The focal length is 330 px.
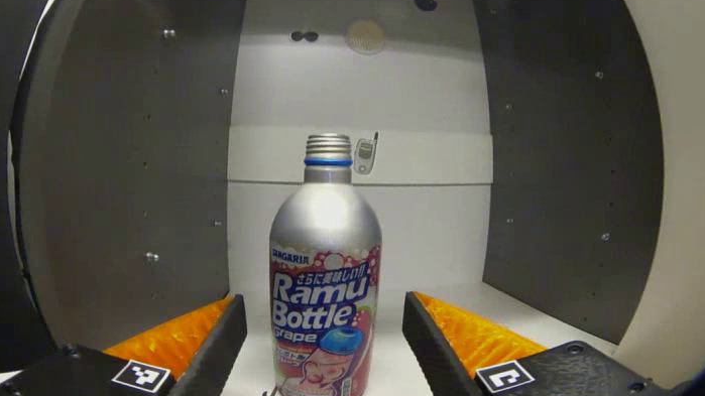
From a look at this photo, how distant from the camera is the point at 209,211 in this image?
287 millimetres

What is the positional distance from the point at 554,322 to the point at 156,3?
0.446 metres

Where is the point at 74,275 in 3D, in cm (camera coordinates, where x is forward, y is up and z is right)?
(9.7, -4.4, -11.8)

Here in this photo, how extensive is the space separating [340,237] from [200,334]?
7.9 cm

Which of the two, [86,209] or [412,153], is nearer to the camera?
[86,209]

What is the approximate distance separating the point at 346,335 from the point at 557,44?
0.334 m

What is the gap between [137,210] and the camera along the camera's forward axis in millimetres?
158

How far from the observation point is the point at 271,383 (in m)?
0.191

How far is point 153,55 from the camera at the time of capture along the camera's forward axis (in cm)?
15.3

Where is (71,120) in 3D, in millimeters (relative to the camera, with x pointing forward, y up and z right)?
(93, 32, -117)

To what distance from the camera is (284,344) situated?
0.158 m

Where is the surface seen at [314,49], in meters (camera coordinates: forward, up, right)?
(0.356, 0.206, -0.046)

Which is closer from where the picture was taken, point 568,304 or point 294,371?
point 294,371

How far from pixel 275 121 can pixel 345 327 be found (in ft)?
0.899

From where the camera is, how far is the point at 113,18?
0.101 metres

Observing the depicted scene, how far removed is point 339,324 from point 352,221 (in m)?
0.060

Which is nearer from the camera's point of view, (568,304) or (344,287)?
(344,287)

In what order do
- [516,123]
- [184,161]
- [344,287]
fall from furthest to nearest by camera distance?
[516,123]
[184,161]
[344,287]

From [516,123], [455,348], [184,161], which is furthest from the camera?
[516,123]

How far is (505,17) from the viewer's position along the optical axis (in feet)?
1.022

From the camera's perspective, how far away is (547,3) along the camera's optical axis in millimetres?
233

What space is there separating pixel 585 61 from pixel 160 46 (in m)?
0.341

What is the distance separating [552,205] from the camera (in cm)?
28.2
